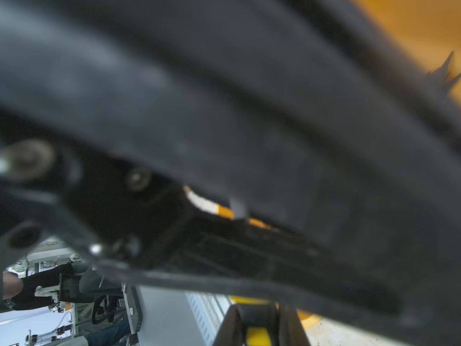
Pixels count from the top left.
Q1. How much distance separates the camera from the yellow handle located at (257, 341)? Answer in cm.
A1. The depth is 7.9 centimetres.

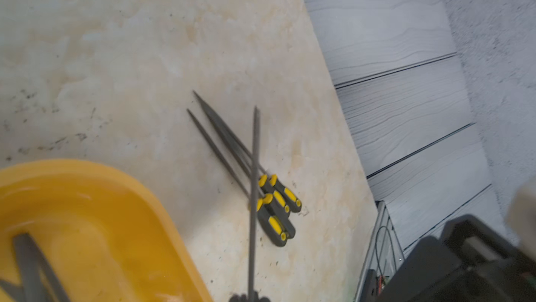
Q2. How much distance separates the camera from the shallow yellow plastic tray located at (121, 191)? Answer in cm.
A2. The depth is 12.5 centimetres.

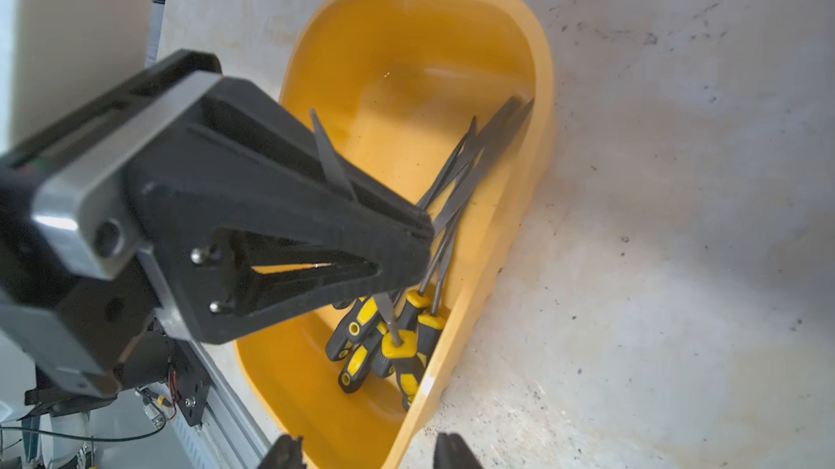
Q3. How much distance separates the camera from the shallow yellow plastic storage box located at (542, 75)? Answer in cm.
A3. The depth is 12.6 centimetres.

